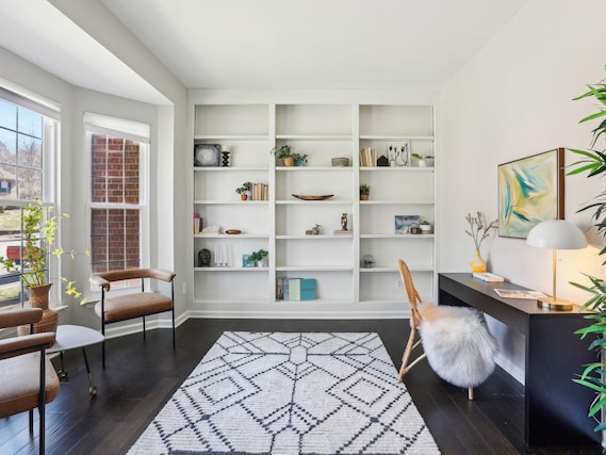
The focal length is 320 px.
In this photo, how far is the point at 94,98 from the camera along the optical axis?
127 inches

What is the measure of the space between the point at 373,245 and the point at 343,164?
110 cm

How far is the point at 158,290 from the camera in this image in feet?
11.9

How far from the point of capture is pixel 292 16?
2.49m

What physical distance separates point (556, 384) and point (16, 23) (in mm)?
3942

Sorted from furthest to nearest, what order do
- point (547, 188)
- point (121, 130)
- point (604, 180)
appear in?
point (121, 130)
point (547, 188)
point (604, 180)

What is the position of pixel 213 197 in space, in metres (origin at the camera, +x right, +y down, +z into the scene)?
(-1.14, -0.38, 4.11)

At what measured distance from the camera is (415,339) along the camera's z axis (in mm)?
3127

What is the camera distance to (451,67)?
328cm

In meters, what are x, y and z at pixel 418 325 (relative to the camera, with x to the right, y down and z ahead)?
(0.85, 0.72, 2.30)

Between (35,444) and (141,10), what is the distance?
293 centimetres

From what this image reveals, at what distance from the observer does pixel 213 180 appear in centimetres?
410

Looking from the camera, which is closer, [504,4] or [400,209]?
[504,4]

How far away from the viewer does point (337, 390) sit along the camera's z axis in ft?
7.37

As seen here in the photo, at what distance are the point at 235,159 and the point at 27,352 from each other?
2979 millimetres

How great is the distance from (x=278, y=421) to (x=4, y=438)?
5.00ft

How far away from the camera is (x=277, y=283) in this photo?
4.02 meters

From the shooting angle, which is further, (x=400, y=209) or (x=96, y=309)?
(x=400, y=209)

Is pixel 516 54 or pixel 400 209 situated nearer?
pixel 516 54

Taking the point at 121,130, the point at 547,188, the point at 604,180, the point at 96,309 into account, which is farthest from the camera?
the point at 121,130

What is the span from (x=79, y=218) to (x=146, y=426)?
2166 millimetres

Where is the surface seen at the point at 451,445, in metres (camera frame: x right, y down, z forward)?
(0.82, 1.20, 1.72)

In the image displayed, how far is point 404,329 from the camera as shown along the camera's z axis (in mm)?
3469
